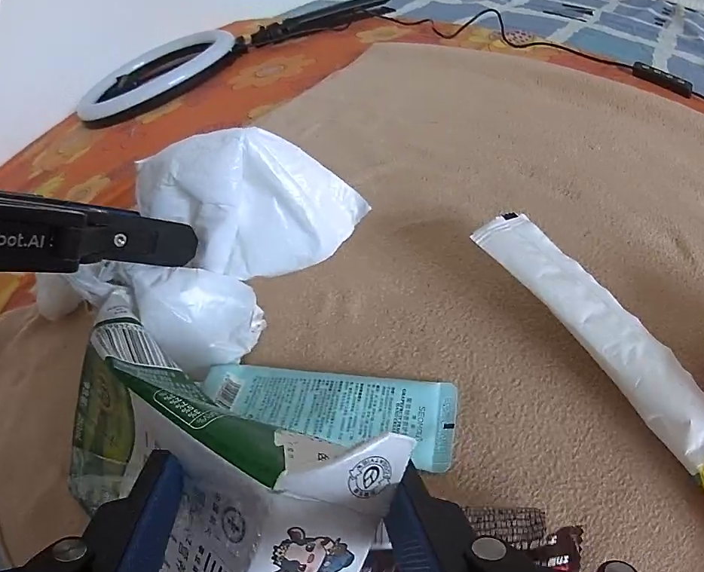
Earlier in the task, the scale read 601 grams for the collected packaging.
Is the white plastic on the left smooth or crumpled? It is crumpled.
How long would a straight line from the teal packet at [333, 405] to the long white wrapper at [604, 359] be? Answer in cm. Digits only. 10.8
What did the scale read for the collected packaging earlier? It read 601 grams.
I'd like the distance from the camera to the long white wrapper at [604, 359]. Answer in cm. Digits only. 15.8
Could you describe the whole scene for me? A tan blanket lies over an orange floral cloth, with crumpled white plastic, a light-blue tube, a long white wrapper and some printed packaging on it. Gripper jaws reach in from the bottom edge around a green and white printed wrapper. A white ring-shaped object and a black cable are in the background.
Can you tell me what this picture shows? A gripper is at work over a tan blanket scattered with wrappers, crumpled white plastic and a light-blue tube.
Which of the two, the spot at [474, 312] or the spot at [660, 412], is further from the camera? spot at [474, 312]
